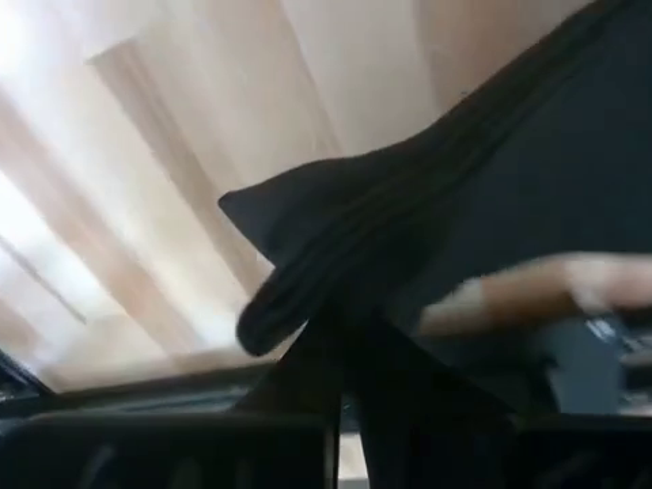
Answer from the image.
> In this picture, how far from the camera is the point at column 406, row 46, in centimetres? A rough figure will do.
17 centimetres
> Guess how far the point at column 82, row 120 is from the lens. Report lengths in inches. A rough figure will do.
8 inches
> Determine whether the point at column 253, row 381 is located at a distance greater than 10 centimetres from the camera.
yes
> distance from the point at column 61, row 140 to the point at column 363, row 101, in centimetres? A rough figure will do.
15 centimetres
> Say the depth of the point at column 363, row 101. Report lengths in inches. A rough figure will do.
7 inches
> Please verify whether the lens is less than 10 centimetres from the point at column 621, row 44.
no
